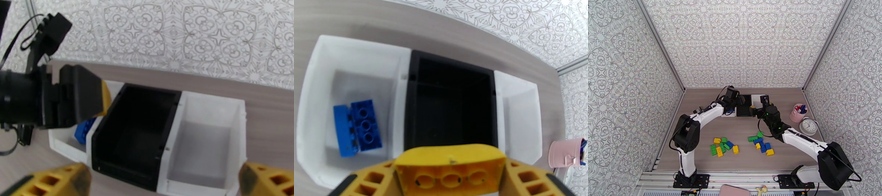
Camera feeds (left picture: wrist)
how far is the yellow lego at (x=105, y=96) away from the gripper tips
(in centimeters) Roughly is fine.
Measured from the fingertips, the yellow lego at (x=105, y=96) is 14 cm away.

